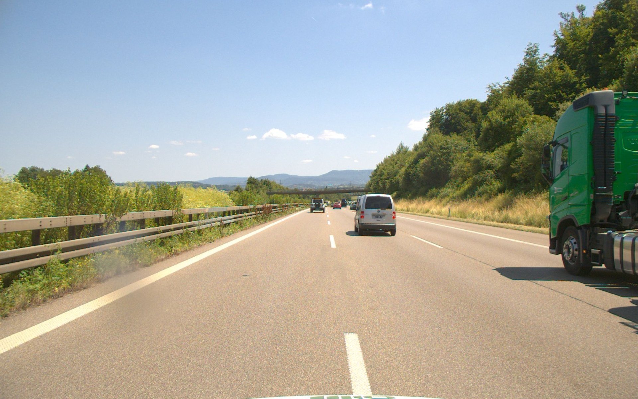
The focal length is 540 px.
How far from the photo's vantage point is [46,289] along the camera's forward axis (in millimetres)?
8039

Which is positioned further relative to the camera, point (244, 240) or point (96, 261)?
point (244, 240)

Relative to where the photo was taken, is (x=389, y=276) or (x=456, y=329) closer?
(x=456, y=329)

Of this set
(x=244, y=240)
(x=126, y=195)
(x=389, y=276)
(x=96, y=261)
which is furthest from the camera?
(x=244, y=240)

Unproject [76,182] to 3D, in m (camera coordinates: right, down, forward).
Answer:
(-4.82, -0.27, 10.46)

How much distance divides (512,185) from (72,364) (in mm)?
52320

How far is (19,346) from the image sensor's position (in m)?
5.54

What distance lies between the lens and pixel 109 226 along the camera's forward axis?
40.9ft

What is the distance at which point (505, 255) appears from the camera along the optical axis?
609 inches

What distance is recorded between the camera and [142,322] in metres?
6.72

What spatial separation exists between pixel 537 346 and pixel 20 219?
759cm

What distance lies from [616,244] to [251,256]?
8.68m

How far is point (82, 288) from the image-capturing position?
8.82 meters

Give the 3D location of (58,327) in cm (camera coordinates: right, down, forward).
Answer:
(-317, 149, 641)

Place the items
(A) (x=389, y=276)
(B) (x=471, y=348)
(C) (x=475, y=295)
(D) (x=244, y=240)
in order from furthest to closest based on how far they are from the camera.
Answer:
(D) (x=244, y=240), (A) (x=389, y=276), (C) (x=475, y=295), (B) (x=471, y=348)

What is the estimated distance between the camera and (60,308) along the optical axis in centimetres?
740

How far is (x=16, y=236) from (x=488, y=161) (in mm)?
51332

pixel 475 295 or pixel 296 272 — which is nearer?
pixel 475 295

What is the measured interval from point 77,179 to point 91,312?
417 centimetres

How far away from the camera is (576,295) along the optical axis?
8953 millimetres

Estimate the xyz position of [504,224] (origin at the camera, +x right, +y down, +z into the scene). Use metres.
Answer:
(11.42, 1.71, 33.91)

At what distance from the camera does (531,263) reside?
44.2 ft

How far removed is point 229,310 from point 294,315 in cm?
100
